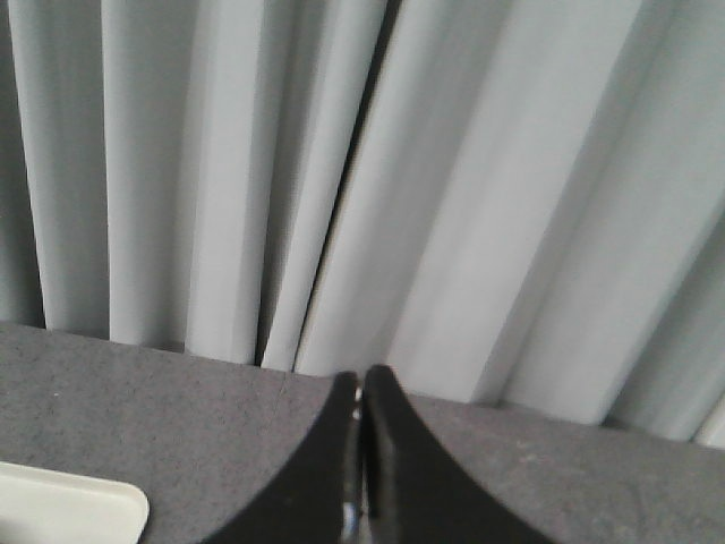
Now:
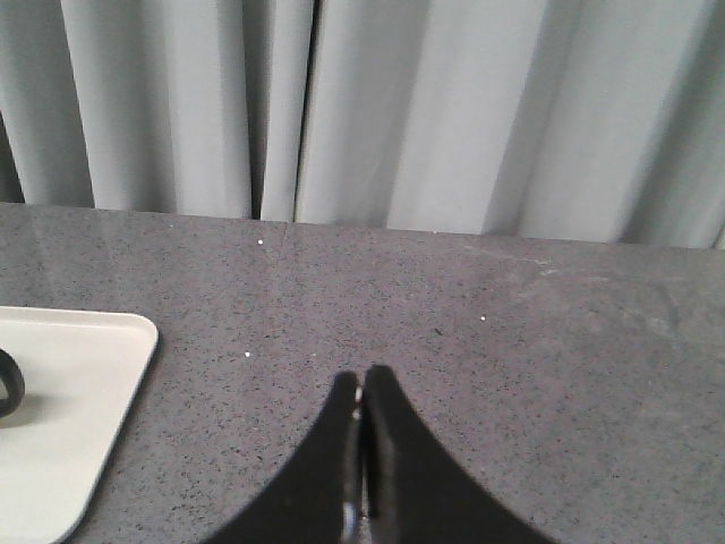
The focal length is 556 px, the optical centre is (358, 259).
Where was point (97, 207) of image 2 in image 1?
[111, 340]
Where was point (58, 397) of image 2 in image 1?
out of view
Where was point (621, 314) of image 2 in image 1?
[592, 519]
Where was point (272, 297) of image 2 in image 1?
[261, 467]
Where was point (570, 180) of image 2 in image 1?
[558, 364]
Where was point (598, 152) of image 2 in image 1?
[586, 345]
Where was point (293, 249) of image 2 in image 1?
[288, 408]
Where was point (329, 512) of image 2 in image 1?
on the gripper
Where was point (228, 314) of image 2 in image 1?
[216, 485]
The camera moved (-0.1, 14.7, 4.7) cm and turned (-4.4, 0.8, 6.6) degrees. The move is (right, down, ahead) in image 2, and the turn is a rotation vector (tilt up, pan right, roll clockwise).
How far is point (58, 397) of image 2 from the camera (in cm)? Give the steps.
Match in image 1: out of view, so can't triangulate
Estimated depth ≈ 43.4 cm
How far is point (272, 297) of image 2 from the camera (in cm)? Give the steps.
Match in image 1: (261, 467)
Lens distortion: small
Corrected for the turn = (261, 467) rotated by (4.4, -0.8, -6.6) degrees = (277, 430)
Parallax in y = 430 − 297 = 133 px
Pixels from centre = 430 − 259 = 171 px
Depth = (focal length × move down − pixels from centre × move ahead) ÷ parallax = (556 × 14.7 − 171 × 4.7) ÷ 133 = (8173.2 − 803.7) ÷ 133 = 7369.5 ÷ 133 = 55.4 cm
